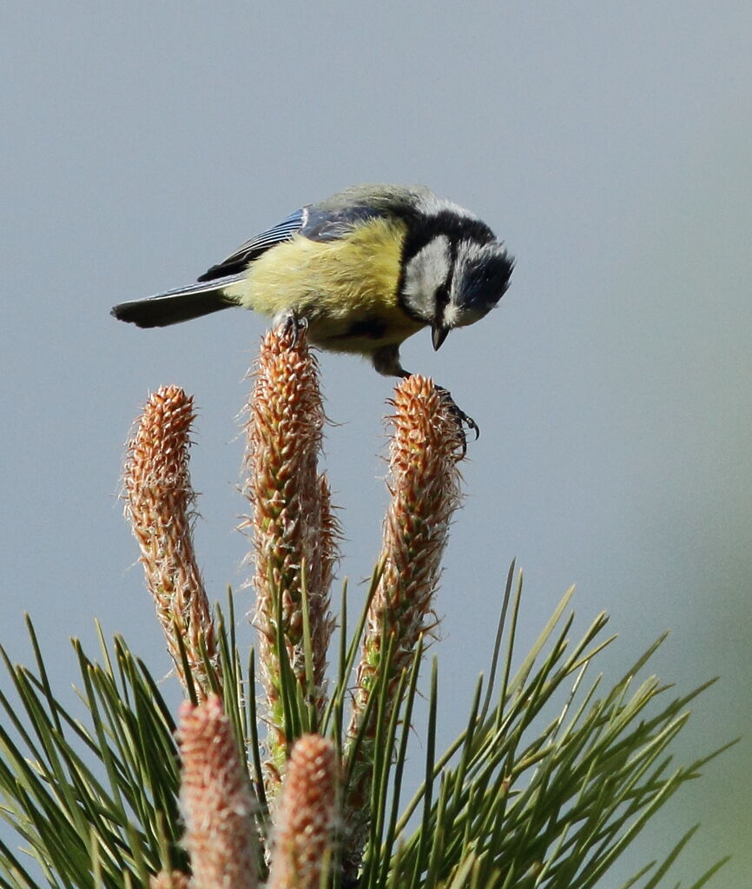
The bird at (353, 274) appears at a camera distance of 46.8 centimeters.
